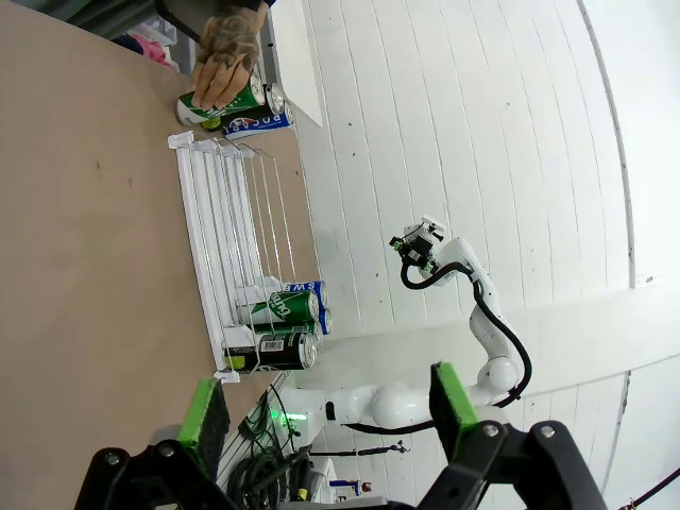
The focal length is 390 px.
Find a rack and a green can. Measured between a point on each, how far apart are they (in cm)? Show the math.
Rack: at (235, 211), depth ~ 68.3 cm
Green can: at (284, 307), depth ~ 61.3 cm
Difference across the image ~ 19.2 cm
Depth difference = 68.3 - 61.3 = 7.0 cm
Distance = sqrt(difference across the image**2 + depth difference**2) = sqrt(19.2**2 + 7.0**2) = 20.4 cm
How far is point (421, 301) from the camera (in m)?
2.08
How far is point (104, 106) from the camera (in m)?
0.37
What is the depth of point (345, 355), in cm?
218.7
